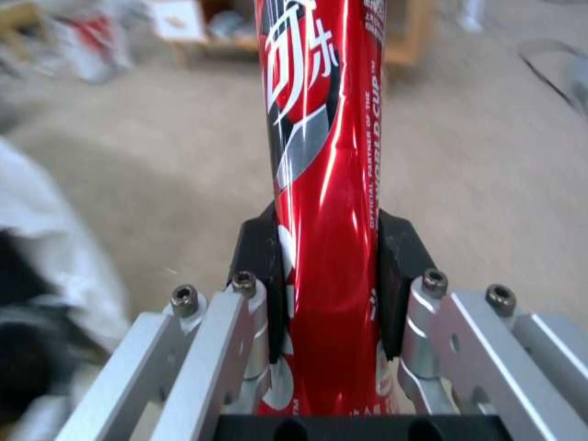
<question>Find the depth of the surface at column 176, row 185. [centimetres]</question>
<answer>112.7 centimetres</answer>
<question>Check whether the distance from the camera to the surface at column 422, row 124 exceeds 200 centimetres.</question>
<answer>no</answer>
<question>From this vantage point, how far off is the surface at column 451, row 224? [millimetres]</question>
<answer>809 millimetres</answer>
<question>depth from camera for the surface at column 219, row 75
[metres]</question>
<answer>1.853 metres</answer>
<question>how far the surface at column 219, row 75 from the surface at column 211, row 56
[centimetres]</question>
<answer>38.8 centimetres</answer>
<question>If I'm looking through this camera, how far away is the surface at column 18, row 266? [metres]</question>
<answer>0.543 metres</answer>
